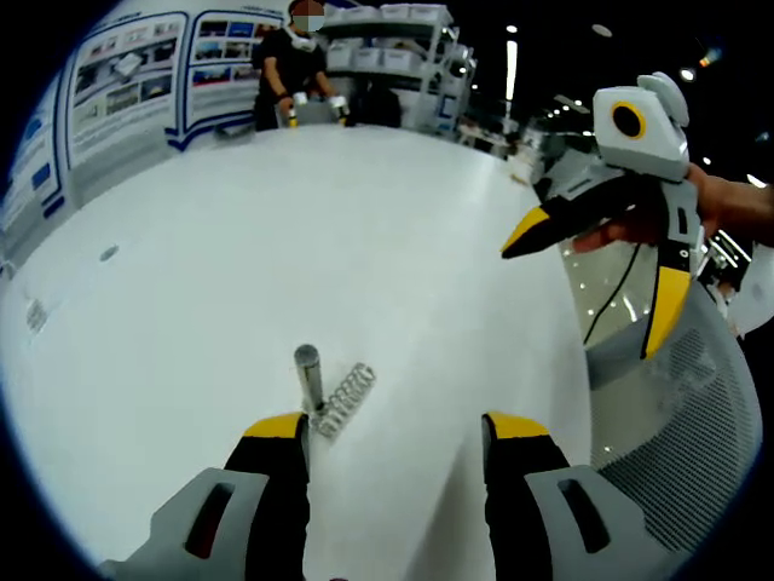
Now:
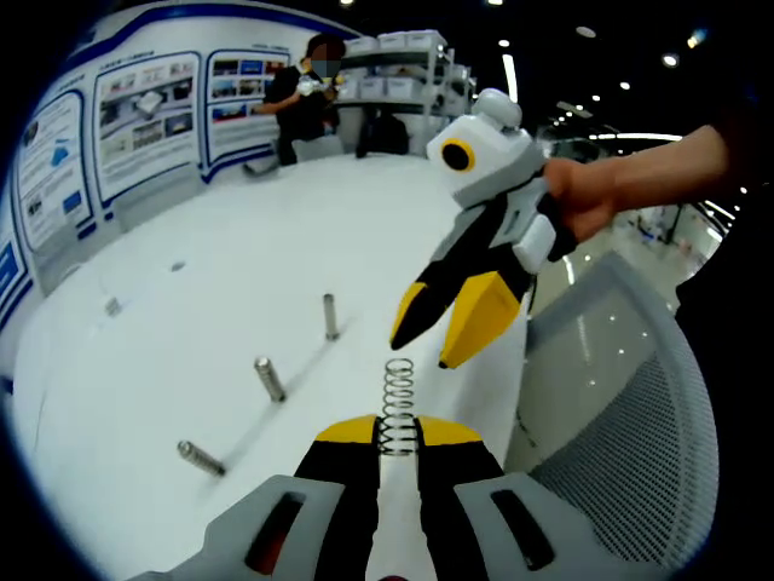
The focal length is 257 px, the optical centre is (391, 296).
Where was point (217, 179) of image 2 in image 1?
[191, 146]
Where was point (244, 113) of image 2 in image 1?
[228, 76]
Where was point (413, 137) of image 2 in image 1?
[406, 111]
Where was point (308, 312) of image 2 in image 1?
[270, 350]
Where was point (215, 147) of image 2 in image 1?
[193, 111]
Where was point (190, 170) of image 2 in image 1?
[156, 132]
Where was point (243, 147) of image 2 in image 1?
[223, 112]
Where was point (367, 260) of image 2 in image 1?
[363, 253]
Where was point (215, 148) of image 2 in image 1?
[193, 113]
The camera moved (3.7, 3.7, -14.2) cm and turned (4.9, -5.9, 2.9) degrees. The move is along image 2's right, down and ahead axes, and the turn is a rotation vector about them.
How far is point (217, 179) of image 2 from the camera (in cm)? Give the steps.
Match in image 1: (191, 146)
Lens distortion: too large to triangulate
Depth ≈ 173.6 cm
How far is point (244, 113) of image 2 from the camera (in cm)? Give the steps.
Match in image 1: (228, 76)
Lens distortion: too large to triangulate
Depth ≈ 161.5 cm
